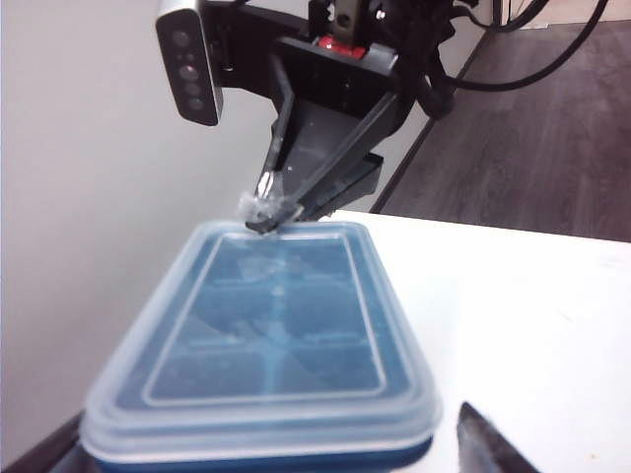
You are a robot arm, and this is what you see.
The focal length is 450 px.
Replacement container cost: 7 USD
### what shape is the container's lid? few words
rectangular with rounded corners

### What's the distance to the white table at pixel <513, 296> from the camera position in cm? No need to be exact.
48 cm

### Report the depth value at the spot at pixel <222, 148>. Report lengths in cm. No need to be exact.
98 cm

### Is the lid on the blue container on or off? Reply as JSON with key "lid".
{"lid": "on"}

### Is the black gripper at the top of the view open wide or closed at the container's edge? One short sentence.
It's closed at the container's edge.

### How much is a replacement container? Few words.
7 USD

